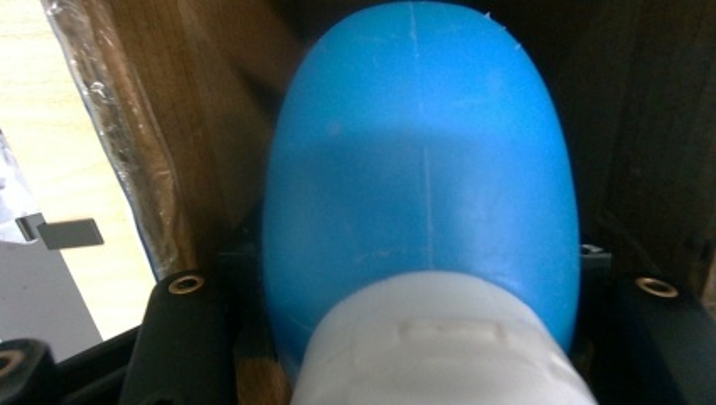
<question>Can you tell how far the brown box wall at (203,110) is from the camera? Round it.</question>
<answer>Around 8 centimetres</answer>
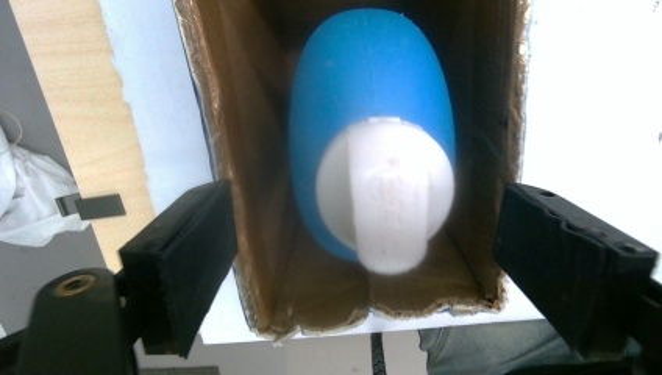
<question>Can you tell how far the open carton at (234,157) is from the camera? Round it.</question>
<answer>Around 11 centimetres</answer>
